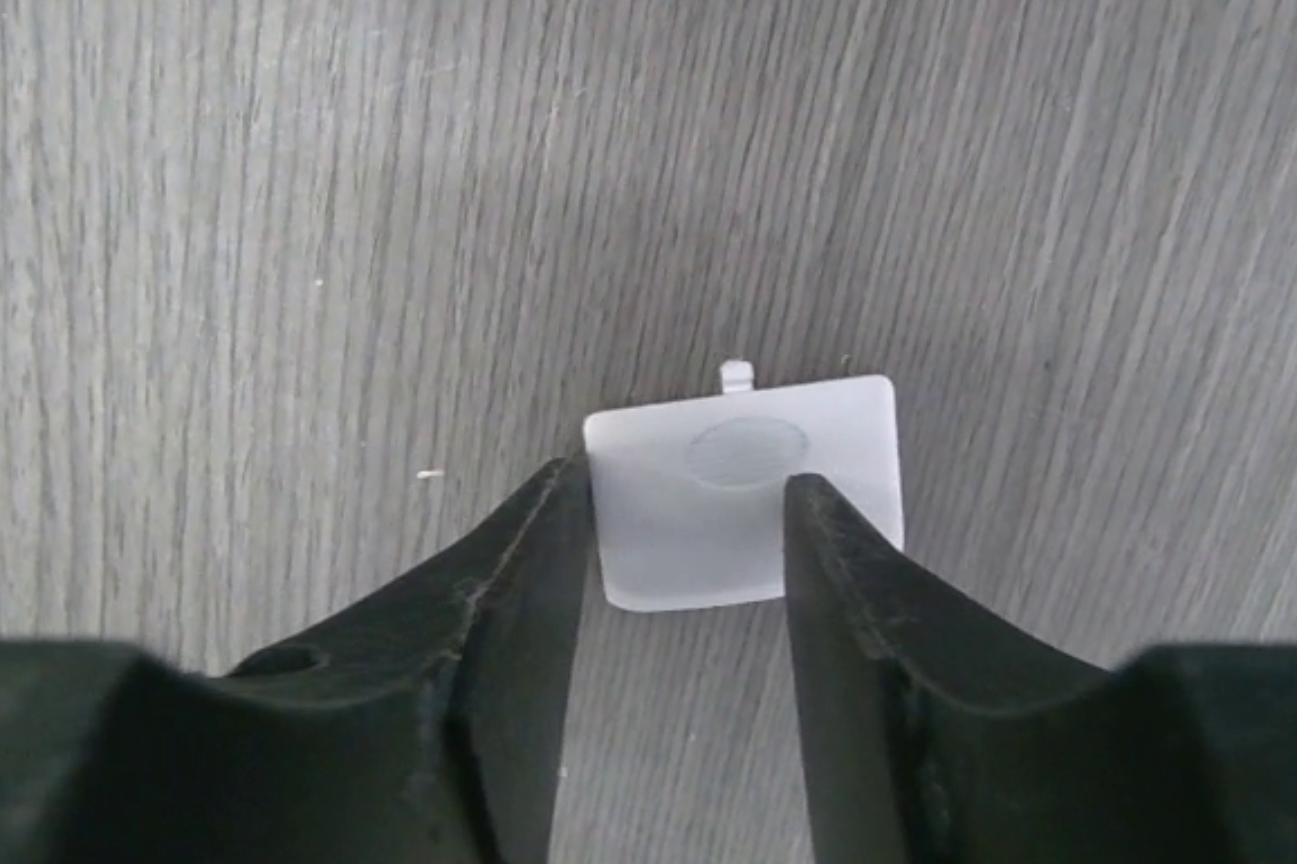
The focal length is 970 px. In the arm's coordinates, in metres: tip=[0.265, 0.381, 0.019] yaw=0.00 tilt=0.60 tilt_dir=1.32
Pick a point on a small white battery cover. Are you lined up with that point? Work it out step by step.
Small white battery cover: at (748, 463)
Spot straight below the gripper: (681, 485)
Offset right in the image ≈ 0.010 m
Offset up in the image ≈ 0.003 m
Image right, in the arm's axes = (cos(yaw), sin(yaw)) = (cos(0.00), sin(0.00)) = (1.000, 0.000)
Image up, in the arm's axes = (-sin(yaw), cos(yaw)) = (0.000, 1.000)
Move = offset right * image right + offset up * image up = 0.010 * (1.000, 0.000) + 0.003 * (0.000, 1.000) = (0.010, 0.003) m
Target = tip + move = (0.265, 0.381) + (0.010, 0.003) = (0.275, 0.384) m
Length of the move = sqrt(0.010^2 + 0.003^2) = 0.010 m
Lined up (within 0.02 m)? 0.010 < 0.02, so yes
